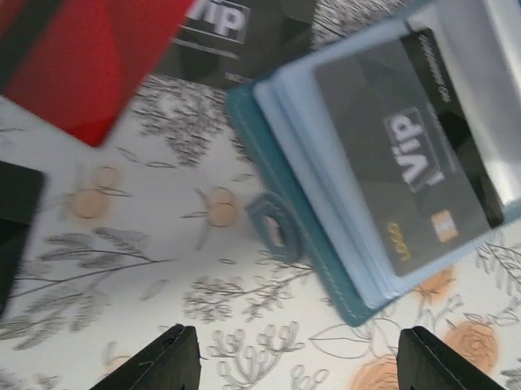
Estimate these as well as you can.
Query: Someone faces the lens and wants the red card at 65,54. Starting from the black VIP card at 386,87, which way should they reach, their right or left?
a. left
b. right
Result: b.
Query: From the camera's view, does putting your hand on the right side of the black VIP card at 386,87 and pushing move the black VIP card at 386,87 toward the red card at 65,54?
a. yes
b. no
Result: a.
